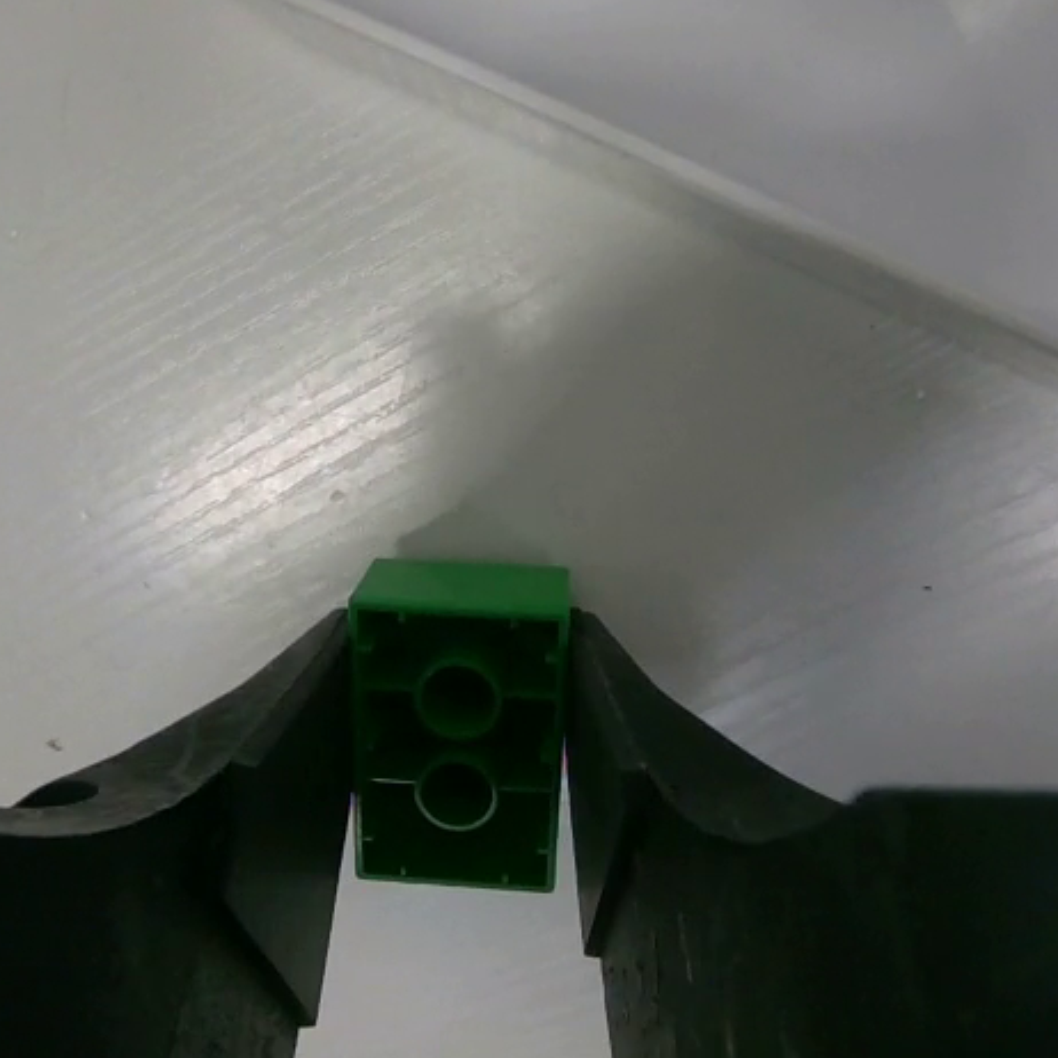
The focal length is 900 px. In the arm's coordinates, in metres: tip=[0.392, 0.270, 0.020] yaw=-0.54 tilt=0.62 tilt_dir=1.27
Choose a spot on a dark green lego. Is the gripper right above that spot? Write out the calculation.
Dark green lego: pixel (459, 756)
Going straight down, the gripper lands at: (461, 635)
Offset right in the image ≈ 0.004 m
Offset up in the image ≈ -0.010 m
Image right, in the arm's axes = (cos(yaw), sin(yaw)) = (cos(-0.54), sin(-0.54)) = (0.858, -0.514)
Image up, in the arm's axes = (-sin(yaw), cos(yaw)) = (0.514, 0.858)
Move = offset right * image right + offset up * image up = 0.004 * (0.858, -0.514) + (-0.010) * (0.514, 0.858) = (-0.002, -0.011) m
Goal = tip + move = (0.392, 0.270) + (-0.002, -0.011) = (0.390, 0.259) m
Length of the move = sqrt((-0.002)^2 + (-0.011)^2) = 0.011 m
Lined up (within 0.02 m)? 0.011 < 0.02, so yes
